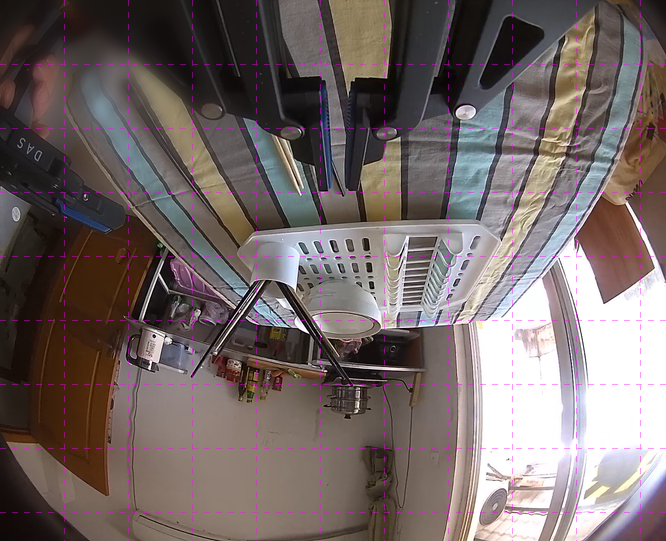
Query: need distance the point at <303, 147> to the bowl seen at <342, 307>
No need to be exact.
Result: Close to 0.32 meters.
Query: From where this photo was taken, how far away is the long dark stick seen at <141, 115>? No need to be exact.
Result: 0.20 meters.
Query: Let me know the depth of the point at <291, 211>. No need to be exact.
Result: The point at <291, 211> sits about 0.32 meters away.
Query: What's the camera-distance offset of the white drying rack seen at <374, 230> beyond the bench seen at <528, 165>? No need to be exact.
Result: 0.11 meters behind.
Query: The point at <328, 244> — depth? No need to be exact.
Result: Depth: 0.36 meters.
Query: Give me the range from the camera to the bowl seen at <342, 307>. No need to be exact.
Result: It's about 0.38 meters away.
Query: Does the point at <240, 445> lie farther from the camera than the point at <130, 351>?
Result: yes
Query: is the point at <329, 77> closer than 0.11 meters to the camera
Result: no
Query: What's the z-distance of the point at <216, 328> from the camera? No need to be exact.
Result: 1.62 meters or so.
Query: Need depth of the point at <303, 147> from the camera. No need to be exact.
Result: Its depth is about 0.09 meters.
